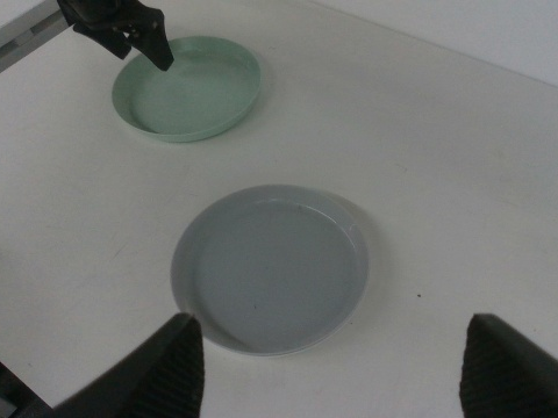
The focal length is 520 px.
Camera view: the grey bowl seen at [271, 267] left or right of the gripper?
Left.
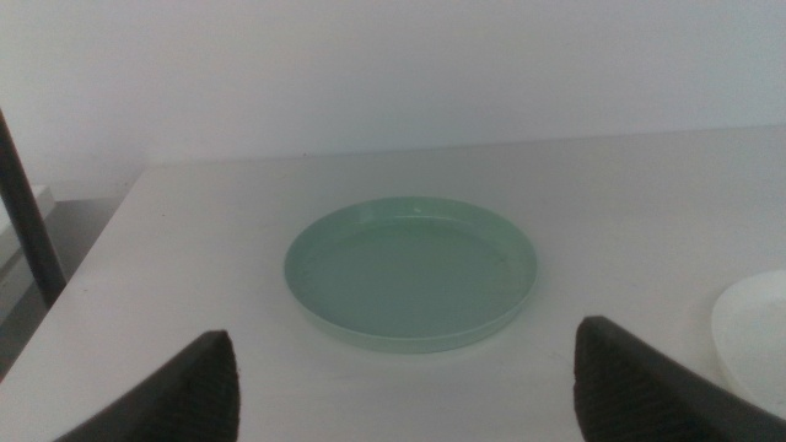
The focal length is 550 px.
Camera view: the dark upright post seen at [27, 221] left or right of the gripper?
Left.
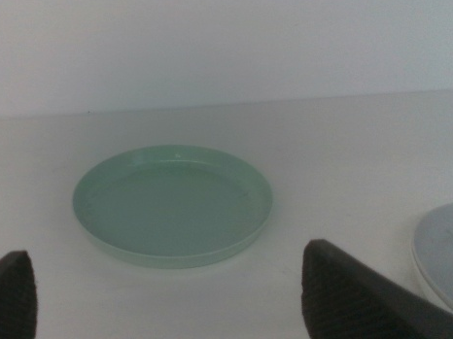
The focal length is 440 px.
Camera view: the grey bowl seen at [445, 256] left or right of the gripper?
Right.
